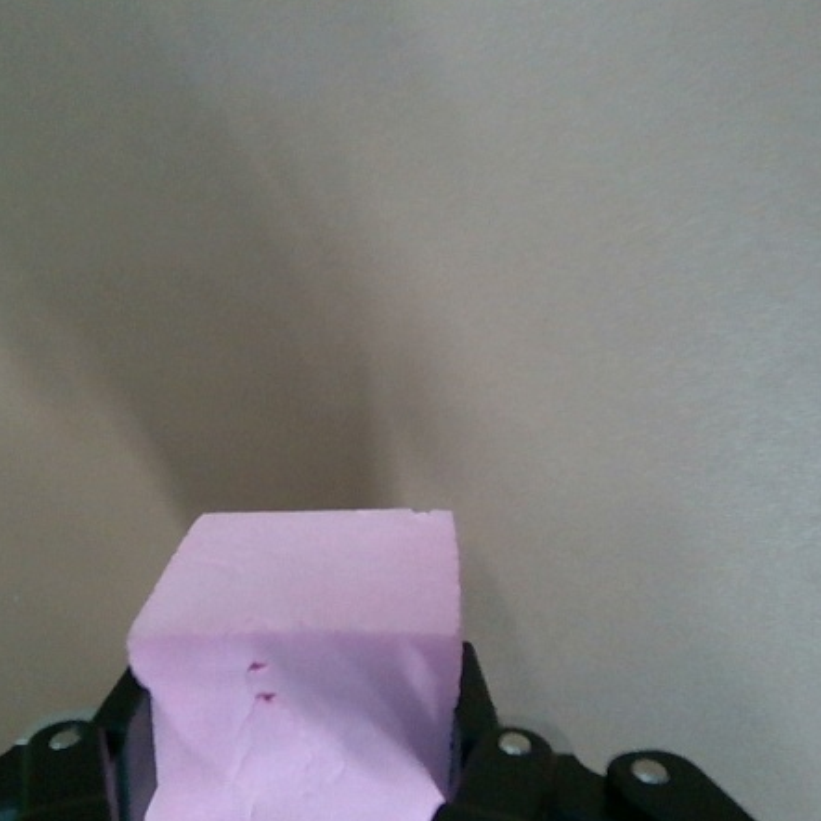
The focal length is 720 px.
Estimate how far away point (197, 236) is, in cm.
22.7
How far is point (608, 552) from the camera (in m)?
0.224
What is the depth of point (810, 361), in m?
0.197
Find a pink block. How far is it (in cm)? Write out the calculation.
Position in the image: (298, 636)
Opposite edges: (145, 687), (457, 687)
Apparent size = 457 - 145 = 312 px
Physical size ≈ 5.7 cm
Depth = focal length * physical size / apparent size = 720 * 5.7 / 312 = 13.2 cm
